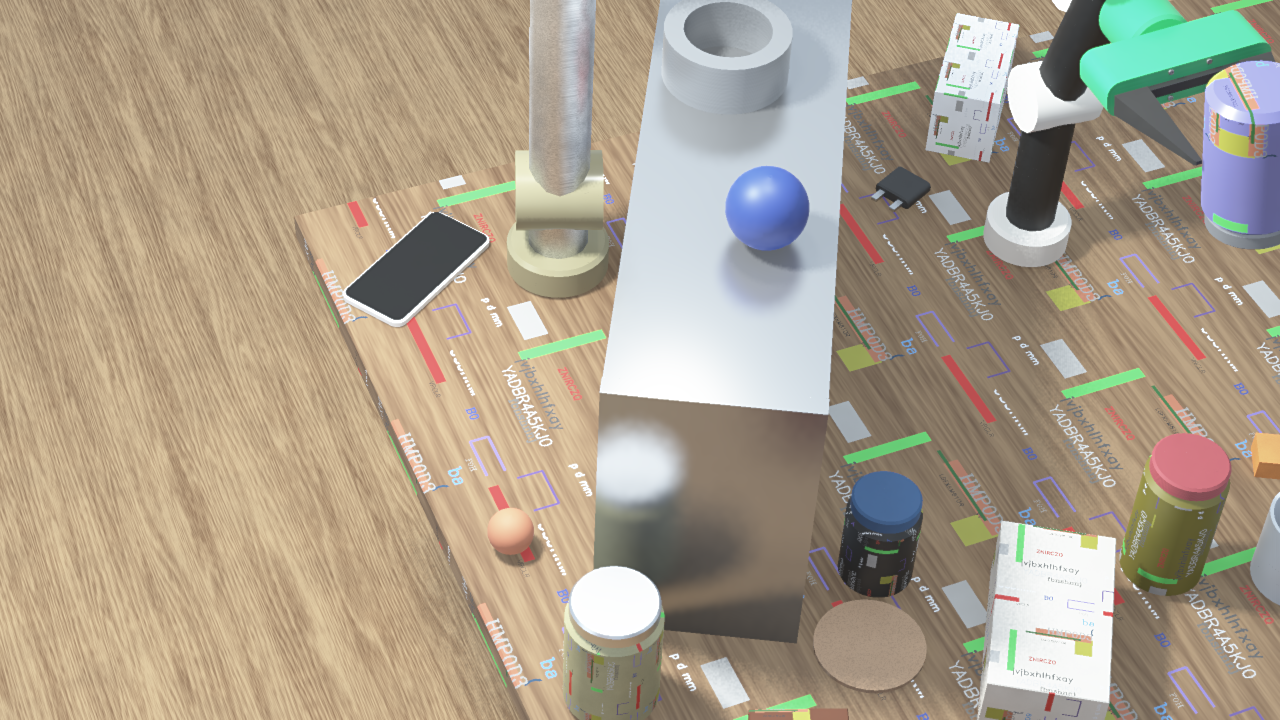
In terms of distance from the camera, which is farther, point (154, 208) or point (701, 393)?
point (154, 208)

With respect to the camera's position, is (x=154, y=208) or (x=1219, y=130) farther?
(x=154, y=208)

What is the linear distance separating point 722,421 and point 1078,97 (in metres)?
0.581

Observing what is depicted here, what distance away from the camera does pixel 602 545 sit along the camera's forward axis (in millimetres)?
1883

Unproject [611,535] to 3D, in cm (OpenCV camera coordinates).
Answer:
(-2.3, 14.0, 187.3)

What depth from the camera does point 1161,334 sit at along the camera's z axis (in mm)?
2220

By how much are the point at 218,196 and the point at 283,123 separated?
18.9cm

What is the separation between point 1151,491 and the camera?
6.313ft

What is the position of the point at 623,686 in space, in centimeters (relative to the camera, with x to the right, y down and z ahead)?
(-1.3, 25.5, 183.4)

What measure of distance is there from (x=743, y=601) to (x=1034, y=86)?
22.28 inches

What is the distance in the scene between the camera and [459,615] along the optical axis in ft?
9.739

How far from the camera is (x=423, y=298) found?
2205mm

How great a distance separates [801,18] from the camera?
6.841ft

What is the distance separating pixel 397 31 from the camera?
3.792 metres

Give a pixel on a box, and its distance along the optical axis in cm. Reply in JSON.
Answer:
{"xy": [1048, 626], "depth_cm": 189.0}

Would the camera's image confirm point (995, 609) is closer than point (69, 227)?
Yes

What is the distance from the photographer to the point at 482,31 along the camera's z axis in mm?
3800

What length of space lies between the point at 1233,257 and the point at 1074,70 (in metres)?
0.319
